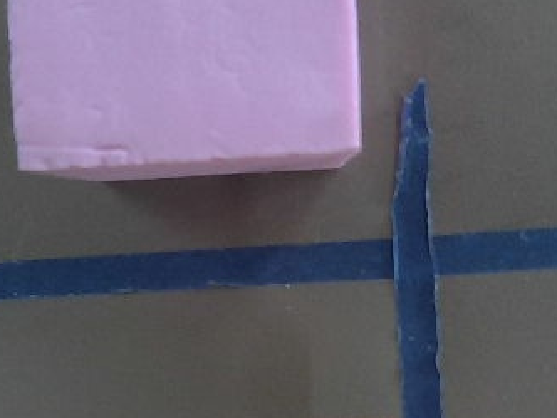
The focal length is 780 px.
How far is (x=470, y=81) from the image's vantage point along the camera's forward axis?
0.192 meters

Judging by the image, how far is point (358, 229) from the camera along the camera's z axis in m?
0.192

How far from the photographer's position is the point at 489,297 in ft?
0.627

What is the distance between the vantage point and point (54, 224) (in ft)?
0.631

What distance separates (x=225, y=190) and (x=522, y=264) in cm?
7.3

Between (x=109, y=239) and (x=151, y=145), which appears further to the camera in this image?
(x=109, y=239)

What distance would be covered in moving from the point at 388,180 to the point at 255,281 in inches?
1.58

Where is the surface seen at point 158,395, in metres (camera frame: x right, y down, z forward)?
(-0.030, 0.047, 0.192)

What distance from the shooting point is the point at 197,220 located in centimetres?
19.2

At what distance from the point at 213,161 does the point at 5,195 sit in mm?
79

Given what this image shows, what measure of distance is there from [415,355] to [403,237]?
2.9 cm

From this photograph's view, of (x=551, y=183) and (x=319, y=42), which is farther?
(x=551, y=183)

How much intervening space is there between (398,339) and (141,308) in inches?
2.51

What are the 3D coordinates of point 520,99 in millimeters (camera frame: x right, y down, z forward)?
(57, -25, 192)

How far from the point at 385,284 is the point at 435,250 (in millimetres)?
14

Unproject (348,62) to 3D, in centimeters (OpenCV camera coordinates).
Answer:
(1.1, -2.4, 13.3)

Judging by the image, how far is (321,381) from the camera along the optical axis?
191mm

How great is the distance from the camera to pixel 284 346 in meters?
0.192

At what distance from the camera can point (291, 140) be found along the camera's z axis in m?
0.133

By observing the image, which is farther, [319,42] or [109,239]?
[109,239]

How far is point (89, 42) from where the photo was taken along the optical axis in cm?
13.4
